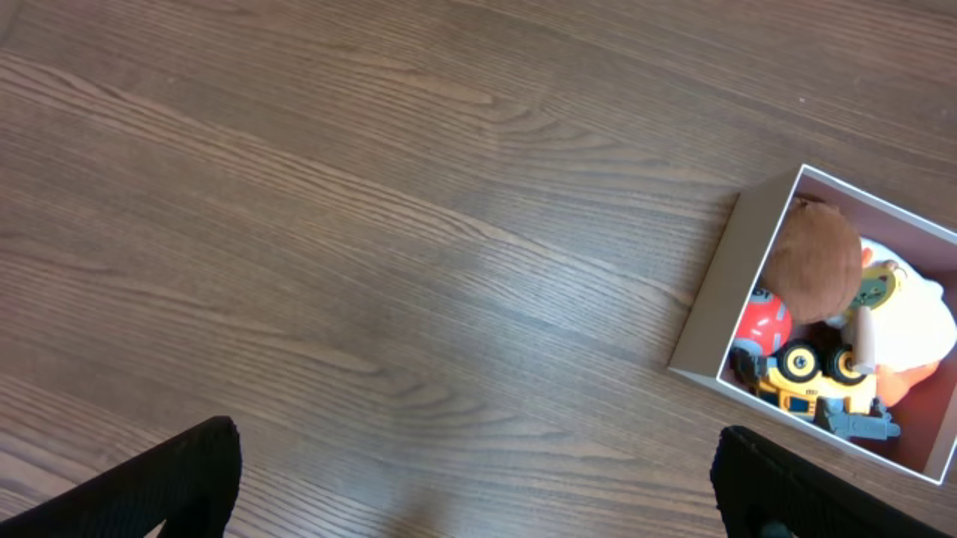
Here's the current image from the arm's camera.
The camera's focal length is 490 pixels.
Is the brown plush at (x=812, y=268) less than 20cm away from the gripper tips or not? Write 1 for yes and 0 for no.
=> 0
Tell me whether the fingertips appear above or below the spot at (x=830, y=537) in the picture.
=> above
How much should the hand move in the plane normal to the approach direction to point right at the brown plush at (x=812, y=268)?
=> right 27.0cm and down 9.8cm
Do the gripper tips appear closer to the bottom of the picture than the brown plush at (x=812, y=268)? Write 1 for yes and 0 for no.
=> 1
